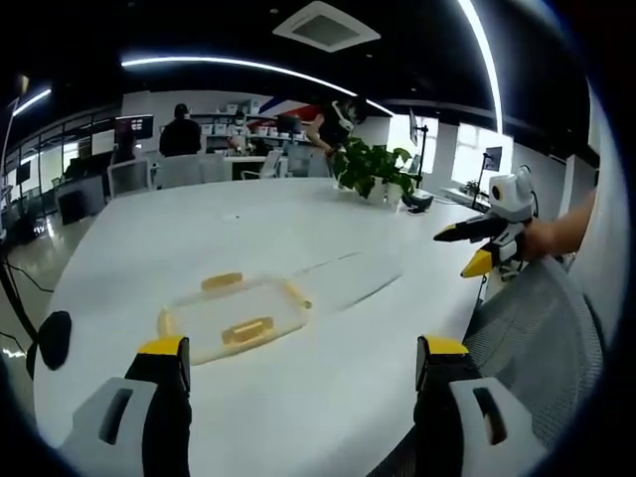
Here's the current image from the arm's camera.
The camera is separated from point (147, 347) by 3 in.
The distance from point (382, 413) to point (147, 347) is 8 in.
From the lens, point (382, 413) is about 6 in away.
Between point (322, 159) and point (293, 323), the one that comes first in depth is point (293, 323).
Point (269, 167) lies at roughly 123 in from the camera.
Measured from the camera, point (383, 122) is 201 in away.
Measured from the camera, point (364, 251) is 18 in away.
